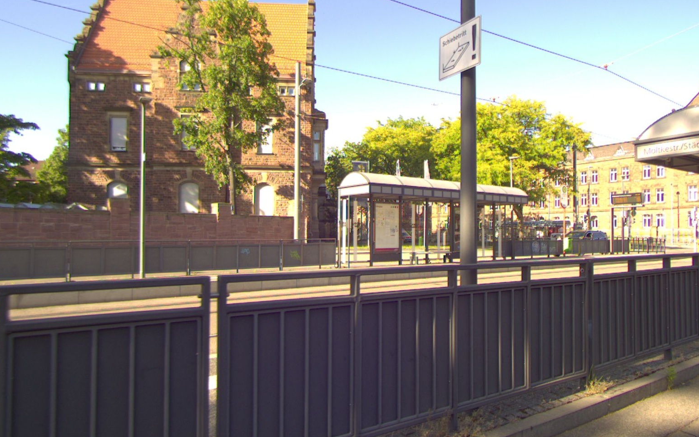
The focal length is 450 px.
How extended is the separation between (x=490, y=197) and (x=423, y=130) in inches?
1185

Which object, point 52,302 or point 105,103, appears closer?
point 52,302

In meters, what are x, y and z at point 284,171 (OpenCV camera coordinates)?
(-4.91, -3.41, 33.65)

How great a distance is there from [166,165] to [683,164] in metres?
31.1

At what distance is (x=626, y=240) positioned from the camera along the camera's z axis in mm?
27610

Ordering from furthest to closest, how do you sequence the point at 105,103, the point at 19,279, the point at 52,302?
the point at 105,103 → the point at 19,279 → the point at 52,302

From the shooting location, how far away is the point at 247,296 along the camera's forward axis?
9894 mm

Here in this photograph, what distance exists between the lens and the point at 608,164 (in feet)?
247

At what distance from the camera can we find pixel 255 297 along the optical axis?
31.9 ft

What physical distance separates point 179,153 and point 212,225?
12.2 metres

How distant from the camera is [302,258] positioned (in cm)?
1478

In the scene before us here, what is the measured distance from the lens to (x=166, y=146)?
107ft

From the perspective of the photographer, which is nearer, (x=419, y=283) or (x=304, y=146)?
(x=419, y=283)

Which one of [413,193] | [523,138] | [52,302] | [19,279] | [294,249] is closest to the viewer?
[52,302]

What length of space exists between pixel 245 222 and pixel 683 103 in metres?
20.2

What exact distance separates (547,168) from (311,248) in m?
31.6

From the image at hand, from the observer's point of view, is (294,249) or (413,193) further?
(413,193)

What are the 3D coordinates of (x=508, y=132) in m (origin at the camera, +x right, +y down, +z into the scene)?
(13.10, -6.78, 36.69)

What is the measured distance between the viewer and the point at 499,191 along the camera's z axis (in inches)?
703

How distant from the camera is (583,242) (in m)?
24.7

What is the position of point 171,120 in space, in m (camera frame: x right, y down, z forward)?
(-12.94, -6.80, 32.68)

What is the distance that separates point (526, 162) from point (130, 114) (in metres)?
30.4

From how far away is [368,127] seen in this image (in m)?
52.0
